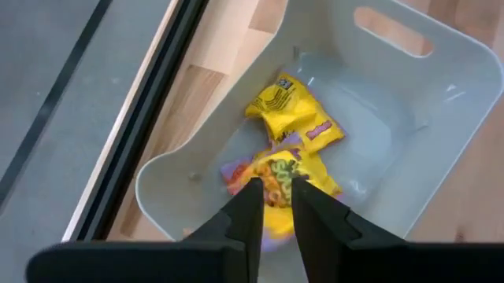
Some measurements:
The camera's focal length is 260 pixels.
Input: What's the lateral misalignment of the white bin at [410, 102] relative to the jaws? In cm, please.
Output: 11.9 centimeters to the right
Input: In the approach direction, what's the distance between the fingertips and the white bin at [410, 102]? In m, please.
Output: 0.113 meters
